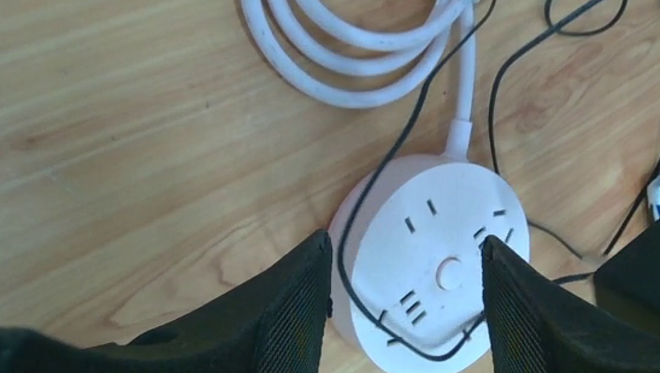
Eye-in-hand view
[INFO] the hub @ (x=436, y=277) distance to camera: 22.4 centimetres
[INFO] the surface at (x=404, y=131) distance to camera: 23.7 centimetres
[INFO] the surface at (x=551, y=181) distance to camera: 28.8 centimetres
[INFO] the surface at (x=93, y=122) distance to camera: 18.5 centimetres
